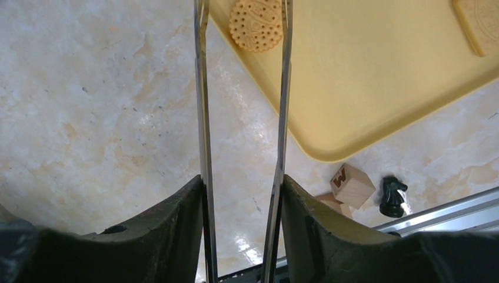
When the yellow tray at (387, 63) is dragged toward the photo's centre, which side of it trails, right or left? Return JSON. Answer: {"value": "right"}
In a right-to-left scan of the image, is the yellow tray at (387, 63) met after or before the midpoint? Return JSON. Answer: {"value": "before"}
